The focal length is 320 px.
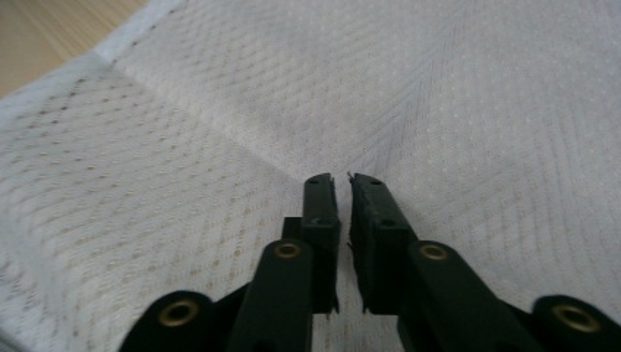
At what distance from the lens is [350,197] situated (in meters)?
0.103

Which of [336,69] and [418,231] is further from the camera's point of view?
[336,69]

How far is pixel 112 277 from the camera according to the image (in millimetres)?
89

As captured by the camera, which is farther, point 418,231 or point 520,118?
point 520,118

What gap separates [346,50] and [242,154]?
73mm

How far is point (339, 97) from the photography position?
0.469 feet

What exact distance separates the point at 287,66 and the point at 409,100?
58 mm

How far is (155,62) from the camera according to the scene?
154 millimetres

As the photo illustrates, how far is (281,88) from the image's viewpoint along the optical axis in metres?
0.145

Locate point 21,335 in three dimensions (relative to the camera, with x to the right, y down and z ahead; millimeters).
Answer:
(-78, 43, 86)

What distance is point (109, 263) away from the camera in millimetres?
91

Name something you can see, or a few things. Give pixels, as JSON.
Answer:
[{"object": "mesh", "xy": [183, 147]}]

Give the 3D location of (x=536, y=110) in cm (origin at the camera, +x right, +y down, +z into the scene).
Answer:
(10.0, -2.9, 13.9)

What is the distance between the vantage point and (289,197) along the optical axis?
0.124m

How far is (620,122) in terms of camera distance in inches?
5.35

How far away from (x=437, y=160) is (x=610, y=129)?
0.077 metres

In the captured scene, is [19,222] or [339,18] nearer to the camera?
[19,222]

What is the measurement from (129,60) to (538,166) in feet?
0.625
